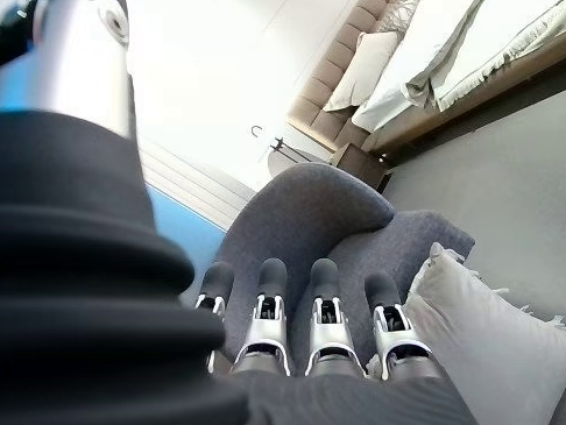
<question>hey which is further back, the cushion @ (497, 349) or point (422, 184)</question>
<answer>point (422, 184)</answer>
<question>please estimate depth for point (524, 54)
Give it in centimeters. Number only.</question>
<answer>130</answer>
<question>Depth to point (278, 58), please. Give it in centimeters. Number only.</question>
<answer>284</answer>
